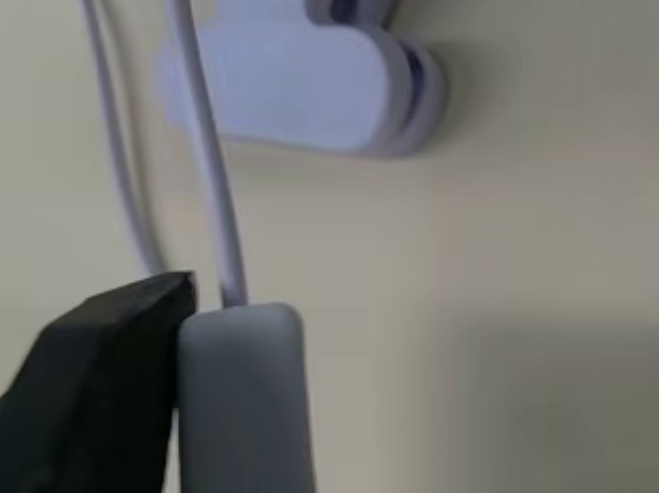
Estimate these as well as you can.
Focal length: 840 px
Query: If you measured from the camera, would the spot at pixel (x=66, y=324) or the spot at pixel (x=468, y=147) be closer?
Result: Measured from the camera, the closer of the spot at pixel (x=66, y=324) and the spot at pixel (x=468, y=147) is the spot at pixel (x=66, y=324).
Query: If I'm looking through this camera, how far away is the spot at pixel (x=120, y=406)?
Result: The range from the camera to the spot at pixel (x=120, y=406) is 0.076 m.
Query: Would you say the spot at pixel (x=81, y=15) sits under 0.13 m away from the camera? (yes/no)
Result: no
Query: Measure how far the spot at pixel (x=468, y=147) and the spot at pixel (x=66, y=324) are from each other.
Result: Measured point to point, the spot at pixel (x=468, y=147) and the spot at pixel (x=66, y=324) are 0.108 m apart.
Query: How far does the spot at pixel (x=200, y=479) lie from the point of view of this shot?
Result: The image puts the spot at pixel (x=200, y=479) at a depth of 0.089 m.
